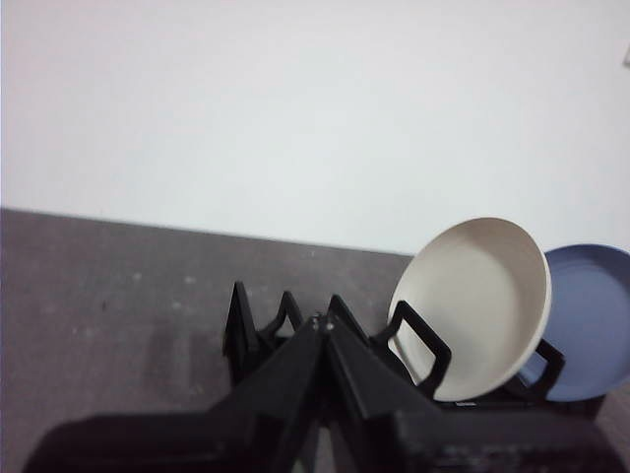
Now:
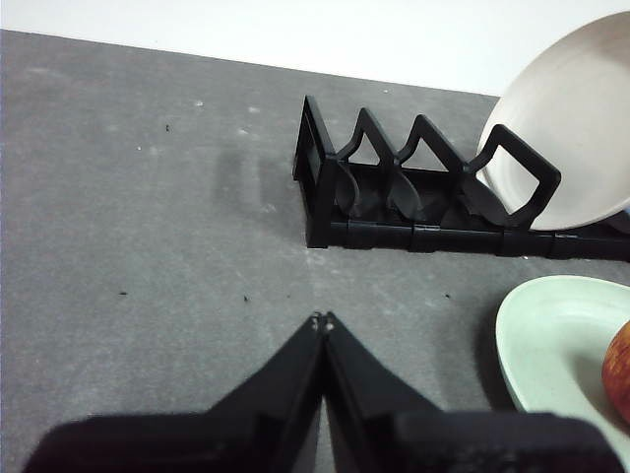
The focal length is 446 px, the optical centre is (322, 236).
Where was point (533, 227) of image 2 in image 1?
[435, 397]
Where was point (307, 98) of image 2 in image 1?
[236, 284]
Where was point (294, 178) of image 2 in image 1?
[223, 354]
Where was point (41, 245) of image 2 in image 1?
out of view
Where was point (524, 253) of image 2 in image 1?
hidden
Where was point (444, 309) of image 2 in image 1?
out of view
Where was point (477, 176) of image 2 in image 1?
[389, 345]
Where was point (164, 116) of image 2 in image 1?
[102, 293]
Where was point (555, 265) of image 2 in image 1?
hidden
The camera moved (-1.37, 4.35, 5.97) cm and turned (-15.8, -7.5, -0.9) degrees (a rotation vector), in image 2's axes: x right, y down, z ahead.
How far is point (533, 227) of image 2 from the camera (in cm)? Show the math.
Same point in image 1: (435, 397)
Lens distortion: small
With the camera's turn undone = (435, 397) rotated by (15.8, 7.5, 0.9) degrees = (489, 273)
Parallax in y = 273 − 227 = 46 px
Pixels from centre = 273 − 236 = 37 px
Depth = (focal length × move down − pixels from centre × move ahead) / parallax = (446 × 4.35 − 37 × 5.97) / 46 = (1940.1 − 220.89) / 46 = 1719.21 / 46 = 37.4 cm
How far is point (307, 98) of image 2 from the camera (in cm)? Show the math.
Same point in image 1: (236, 284)
Lens distortion: small
With the camera's turn undone = (236, 284) rotated by (15.8, 7.5, 0.9) degrees = (295, 159)
Parallax in y = 159 − 98 = 61 px
Pixels from centre = 159 − 236 = -77 px
Depth = (focal length × move down − pixels from centre × move ahead) / parallax = (446 × 4.35 − (-77) × 5.97) / 61 = (1940.1 − (-459.69)) / 61 = 2399.79 / 61 = 39.3 cm
